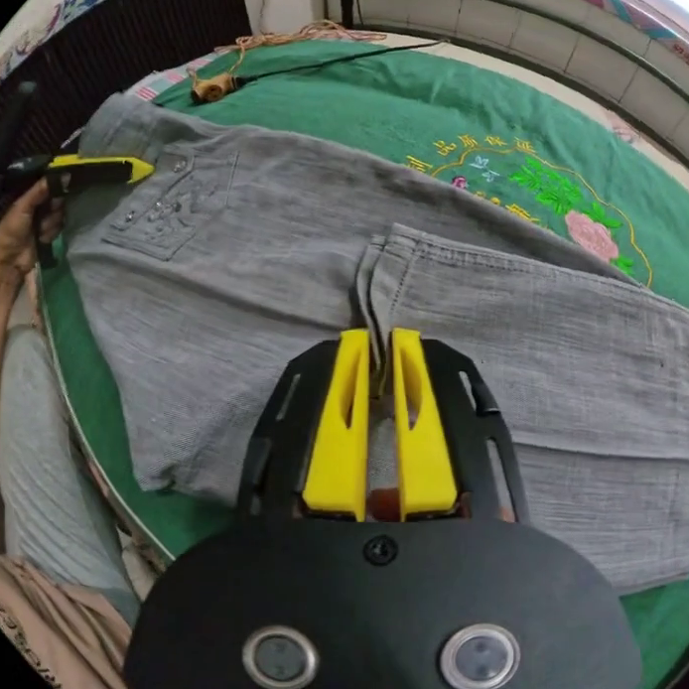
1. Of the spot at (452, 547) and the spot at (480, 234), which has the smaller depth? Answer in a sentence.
Comparing the spot at (452, 547) with the spot at (480, 234), the nearer to the camera is the spot at (452, 547).
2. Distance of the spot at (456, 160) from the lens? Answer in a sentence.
The distance from the camera to the spot at (456, 160) comes out to 8.1 inches.
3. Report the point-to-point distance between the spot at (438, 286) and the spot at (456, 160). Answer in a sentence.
The Euclidean distance from the spot at (438, 286) to the spot at (456, 160) measures 5.9 inches.
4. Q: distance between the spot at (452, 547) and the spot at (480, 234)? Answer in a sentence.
The actual distance between the spot at (452, 547) and the spot at (480, 234) is close to 7.1 inches.
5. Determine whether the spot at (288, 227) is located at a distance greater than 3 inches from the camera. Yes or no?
Yes.
